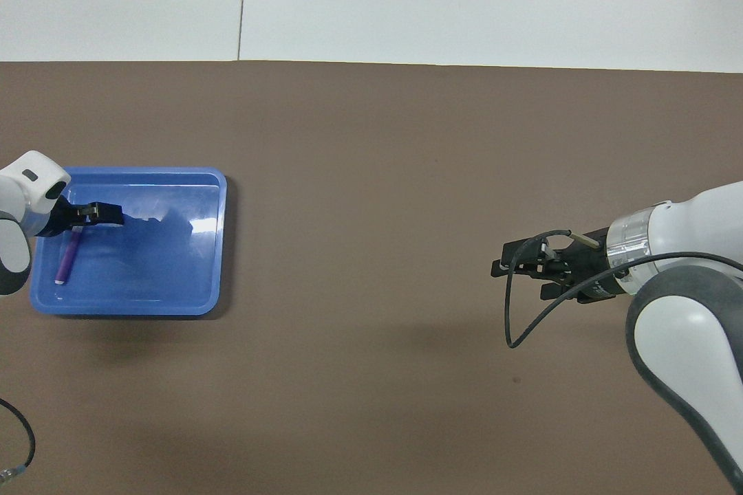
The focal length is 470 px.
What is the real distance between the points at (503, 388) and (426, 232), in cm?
31.8
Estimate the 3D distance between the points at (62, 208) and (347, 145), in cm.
47.0
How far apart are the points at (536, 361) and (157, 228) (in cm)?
74.1
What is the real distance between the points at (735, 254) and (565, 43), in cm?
69.2
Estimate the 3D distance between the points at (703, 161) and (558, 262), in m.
0.579
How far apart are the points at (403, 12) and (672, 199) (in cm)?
64.3
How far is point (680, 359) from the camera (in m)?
0.325
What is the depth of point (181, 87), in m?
0.926
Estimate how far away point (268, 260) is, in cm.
87.7
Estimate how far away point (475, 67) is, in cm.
93.5
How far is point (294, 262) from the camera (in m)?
0.875
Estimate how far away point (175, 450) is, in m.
0.818
